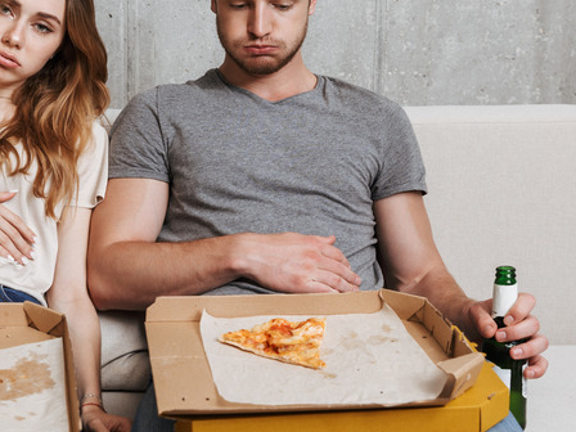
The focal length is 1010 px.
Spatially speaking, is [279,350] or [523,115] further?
[523,115]

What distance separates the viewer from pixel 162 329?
1.50m

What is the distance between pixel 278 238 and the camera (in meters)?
1.67

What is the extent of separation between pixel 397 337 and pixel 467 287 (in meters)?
0.59

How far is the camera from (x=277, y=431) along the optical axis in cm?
126

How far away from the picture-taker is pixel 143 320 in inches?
72.6

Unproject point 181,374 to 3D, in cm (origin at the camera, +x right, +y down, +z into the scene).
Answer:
(-14, 21, 135)

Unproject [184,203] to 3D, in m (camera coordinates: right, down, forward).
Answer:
(-0.19, -0.02, 1.81)

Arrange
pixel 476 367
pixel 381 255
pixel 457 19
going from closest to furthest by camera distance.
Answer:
pixel 476 367 → pixel 381 255 → pixel 457 19

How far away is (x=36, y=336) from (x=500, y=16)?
1.70 meters

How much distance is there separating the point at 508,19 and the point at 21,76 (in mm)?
1443

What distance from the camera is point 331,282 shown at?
66.1 inches

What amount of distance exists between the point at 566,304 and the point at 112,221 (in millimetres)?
918

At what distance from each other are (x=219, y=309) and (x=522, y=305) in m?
0.44

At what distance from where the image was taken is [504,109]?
2.12m

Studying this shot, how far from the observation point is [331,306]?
5.15ft

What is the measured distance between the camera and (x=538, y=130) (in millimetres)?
2033

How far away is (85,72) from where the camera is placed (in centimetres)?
187

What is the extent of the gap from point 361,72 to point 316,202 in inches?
38.5

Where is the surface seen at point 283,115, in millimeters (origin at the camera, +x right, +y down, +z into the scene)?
(-9, -184, 1853)

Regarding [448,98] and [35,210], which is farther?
[448,98]

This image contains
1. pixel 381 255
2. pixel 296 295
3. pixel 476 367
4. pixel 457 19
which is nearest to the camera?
pixel 476 367
